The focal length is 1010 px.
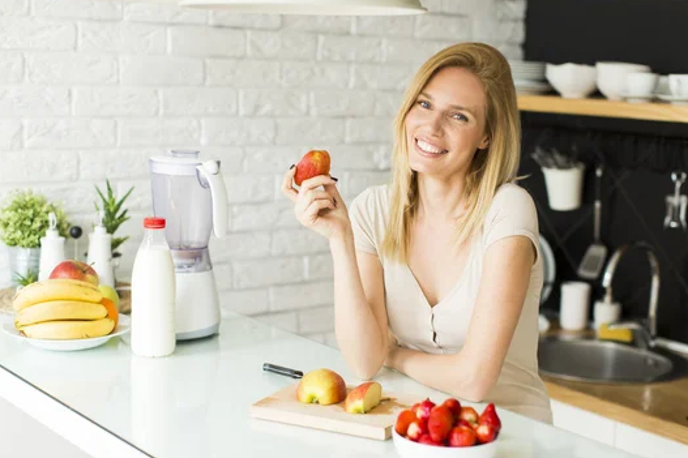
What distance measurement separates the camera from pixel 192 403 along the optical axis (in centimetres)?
181

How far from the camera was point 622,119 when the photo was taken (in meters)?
3.38

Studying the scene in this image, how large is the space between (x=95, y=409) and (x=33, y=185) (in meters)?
1.08

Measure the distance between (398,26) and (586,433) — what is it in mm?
1438

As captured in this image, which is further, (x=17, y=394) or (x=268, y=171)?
(x=268, y=171)

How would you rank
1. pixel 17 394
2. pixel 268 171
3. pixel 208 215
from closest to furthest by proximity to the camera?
pixel 17 394, pixel 208 215, pixel 268 171

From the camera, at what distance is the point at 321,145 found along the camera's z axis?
3.23 m

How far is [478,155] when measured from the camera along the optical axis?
229 centimetres

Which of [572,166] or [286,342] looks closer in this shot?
[286,342]

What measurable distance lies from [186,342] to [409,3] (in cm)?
106

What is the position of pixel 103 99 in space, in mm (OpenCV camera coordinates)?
(-656, -353, 2751)

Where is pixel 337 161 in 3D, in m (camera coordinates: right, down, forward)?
(-0.02, -0.22, 3.28)

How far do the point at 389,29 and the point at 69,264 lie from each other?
149 centimetres

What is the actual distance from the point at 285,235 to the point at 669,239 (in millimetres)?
1247

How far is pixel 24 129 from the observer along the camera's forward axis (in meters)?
2.64

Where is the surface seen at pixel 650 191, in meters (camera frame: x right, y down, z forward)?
(1.01, -0.12, 3.30)

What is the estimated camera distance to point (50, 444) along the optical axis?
2.35 meters

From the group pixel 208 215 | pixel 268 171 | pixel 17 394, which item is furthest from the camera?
pixel 268 171

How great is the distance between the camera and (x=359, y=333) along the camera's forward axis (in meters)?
2.03

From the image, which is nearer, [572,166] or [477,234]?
[477,234]

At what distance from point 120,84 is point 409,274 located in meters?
1.07

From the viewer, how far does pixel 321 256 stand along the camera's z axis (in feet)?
10.8

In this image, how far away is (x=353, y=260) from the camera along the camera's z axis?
6.75ft
